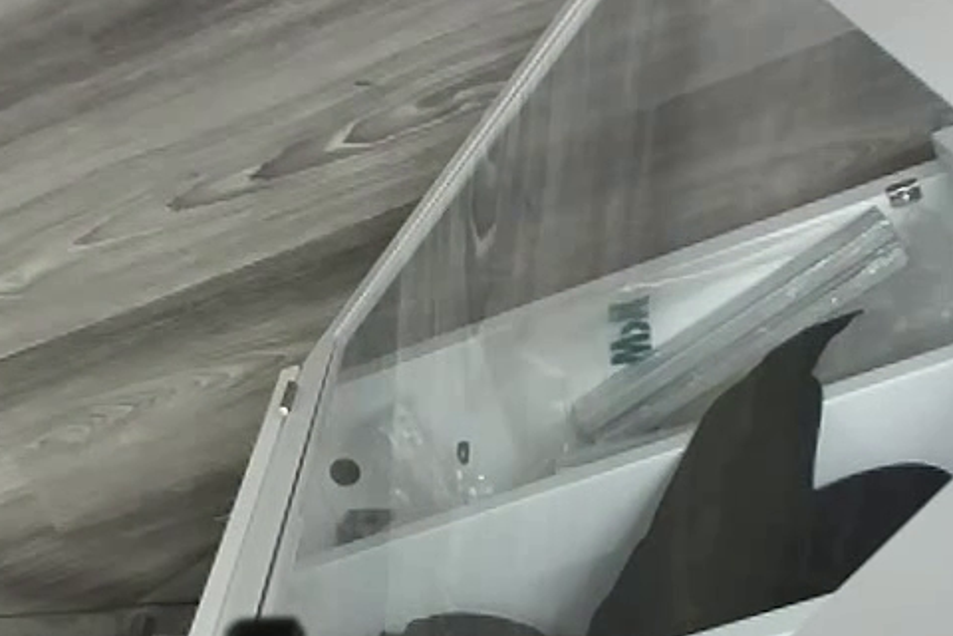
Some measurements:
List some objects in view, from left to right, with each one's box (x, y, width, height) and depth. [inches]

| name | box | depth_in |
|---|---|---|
| clear plastic bag | [568, 209, 341, 240] | 47.2 |
| black fabric item | [788, 463, 165, 137] | 39.1 |

